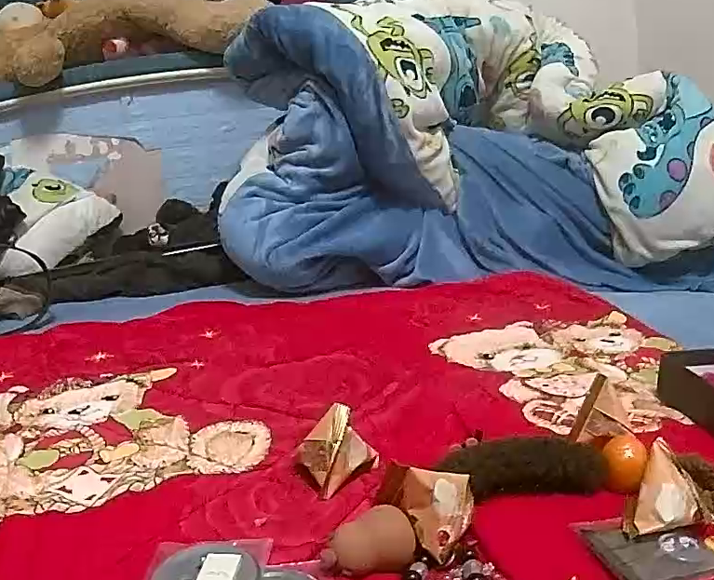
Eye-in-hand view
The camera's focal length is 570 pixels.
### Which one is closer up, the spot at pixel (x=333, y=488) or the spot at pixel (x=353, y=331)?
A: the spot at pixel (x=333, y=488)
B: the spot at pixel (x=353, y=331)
A: the spot at pixel (x=333, y=488)

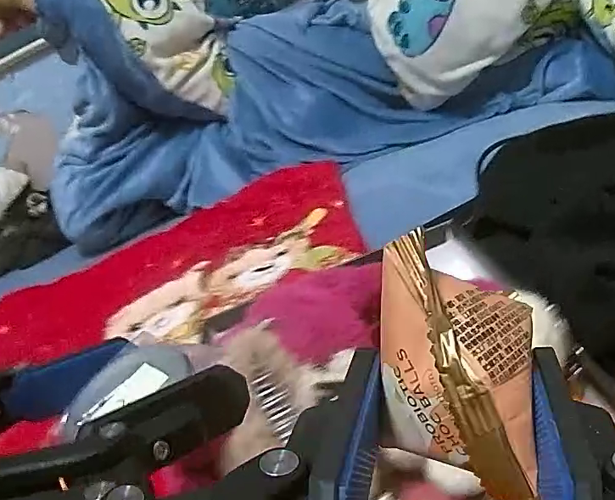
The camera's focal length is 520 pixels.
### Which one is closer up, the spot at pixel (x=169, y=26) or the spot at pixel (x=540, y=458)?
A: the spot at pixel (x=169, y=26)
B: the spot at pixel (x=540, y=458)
B: the spot at pixel (x=540, y=458)

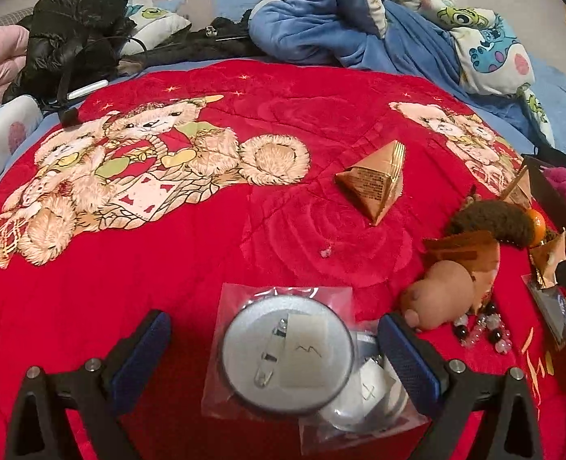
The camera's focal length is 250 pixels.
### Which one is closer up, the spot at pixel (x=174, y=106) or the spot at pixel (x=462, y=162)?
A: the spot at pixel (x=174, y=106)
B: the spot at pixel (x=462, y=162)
B: the spot at pixel (x=462, y=162)

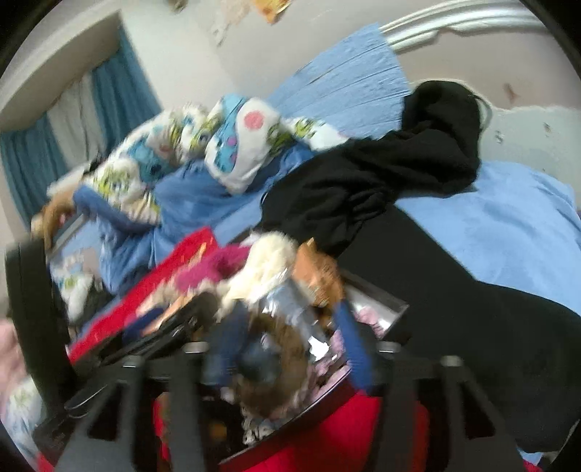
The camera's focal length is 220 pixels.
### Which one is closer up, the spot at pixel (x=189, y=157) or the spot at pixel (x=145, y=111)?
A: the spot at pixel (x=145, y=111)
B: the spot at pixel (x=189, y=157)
B: the spot at pixel (x=189, y=157)

